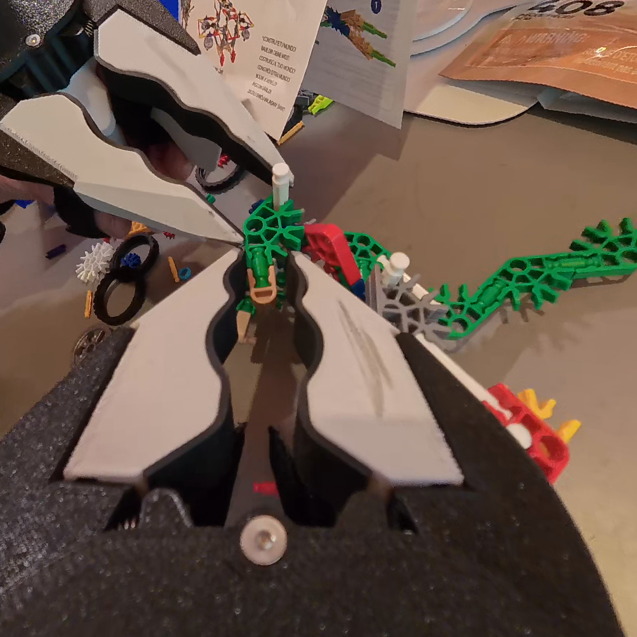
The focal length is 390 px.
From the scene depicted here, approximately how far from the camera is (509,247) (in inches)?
7.92

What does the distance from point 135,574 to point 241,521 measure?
15.0 cm

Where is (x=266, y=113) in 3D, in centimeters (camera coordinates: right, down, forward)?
(-2.6, -9.4, 16.8)

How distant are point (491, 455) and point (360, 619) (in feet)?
0.121

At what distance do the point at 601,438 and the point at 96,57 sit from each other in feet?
0.783

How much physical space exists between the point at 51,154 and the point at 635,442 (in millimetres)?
232

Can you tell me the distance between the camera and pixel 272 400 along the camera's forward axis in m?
0.205

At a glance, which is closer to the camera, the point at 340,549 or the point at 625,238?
the point at 340,549

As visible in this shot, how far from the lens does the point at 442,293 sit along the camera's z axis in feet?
0.587

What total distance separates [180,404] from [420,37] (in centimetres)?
31.5

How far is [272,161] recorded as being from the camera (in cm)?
14.3

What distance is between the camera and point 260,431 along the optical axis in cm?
20.0

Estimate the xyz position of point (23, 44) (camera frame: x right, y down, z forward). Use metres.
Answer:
(-0.114, -0.105, 0.127)

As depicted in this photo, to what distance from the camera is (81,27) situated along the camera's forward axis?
0.451 feet

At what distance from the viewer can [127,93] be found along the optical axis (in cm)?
14.6

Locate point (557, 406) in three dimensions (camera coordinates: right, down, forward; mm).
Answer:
(89, 33, 168)

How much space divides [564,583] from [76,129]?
176 millimetres

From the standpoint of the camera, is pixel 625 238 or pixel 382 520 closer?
pixel 382 520

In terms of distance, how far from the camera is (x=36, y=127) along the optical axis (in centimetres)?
12.6

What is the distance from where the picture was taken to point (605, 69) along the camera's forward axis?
0.662ft

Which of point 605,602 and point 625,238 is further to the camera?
point 625,238
